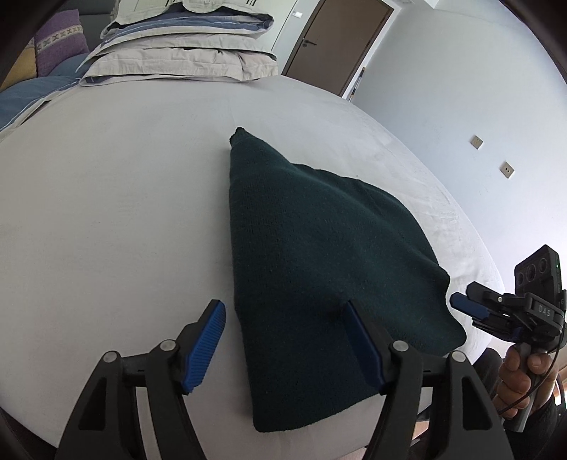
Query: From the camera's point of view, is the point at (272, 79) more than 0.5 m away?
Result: Yes.
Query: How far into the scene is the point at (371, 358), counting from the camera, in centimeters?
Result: 7.3 cm.
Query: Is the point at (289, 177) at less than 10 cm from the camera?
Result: No.
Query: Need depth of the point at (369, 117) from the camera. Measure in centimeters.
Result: 105.8 cm.
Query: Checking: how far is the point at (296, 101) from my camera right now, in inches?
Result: 25.4 in.
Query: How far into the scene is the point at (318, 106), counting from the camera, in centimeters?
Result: 72.1 cm.
